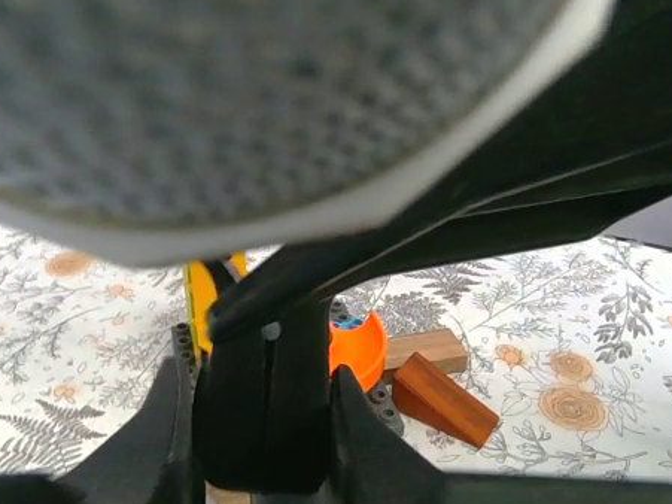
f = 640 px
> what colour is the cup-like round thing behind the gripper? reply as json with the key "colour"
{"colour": "orange"}
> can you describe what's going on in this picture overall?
a close-up view looks past black gripper parts and a big blurry grey textured thing with a pale rim. behind them, a few colourful items and pieces of wood sit on a white surface printed with leaves, ferns and flowers.
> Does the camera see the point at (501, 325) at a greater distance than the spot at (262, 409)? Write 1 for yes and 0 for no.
1
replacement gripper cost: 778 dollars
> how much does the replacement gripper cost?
778 dollars
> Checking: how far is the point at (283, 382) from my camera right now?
The point at (283, 382) appears at a camera distance of 11.7 centimetres.
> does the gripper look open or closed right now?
it's hard to tell, since the black parts in front hide most of the space between the jaws.
